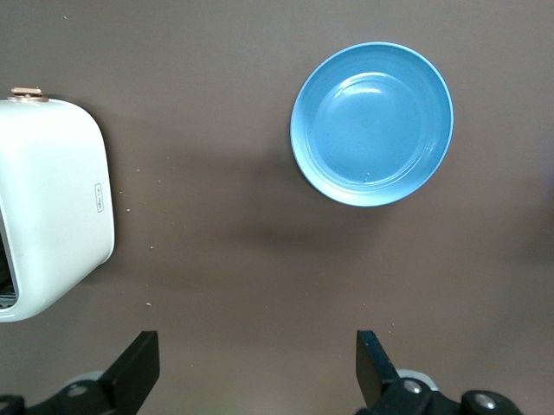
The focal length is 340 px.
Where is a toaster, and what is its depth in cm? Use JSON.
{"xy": [56, 212], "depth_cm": 35.4}
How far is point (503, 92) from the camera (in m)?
0.417
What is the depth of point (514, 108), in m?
0.423
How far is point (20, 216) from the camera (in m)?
0.315
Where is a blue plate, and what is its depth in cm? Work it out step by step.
Position in the image: (372, 123)
Endpoints: (312, 184), (431, 64)
Size in pixels = √((431 - 312)² + (184 - 64)²) = 169 px
Real size ≈ 19.7 cm
Distance = focal length · real size / size in pixels = 340 · 19.7 / 169 = 39.6 cm
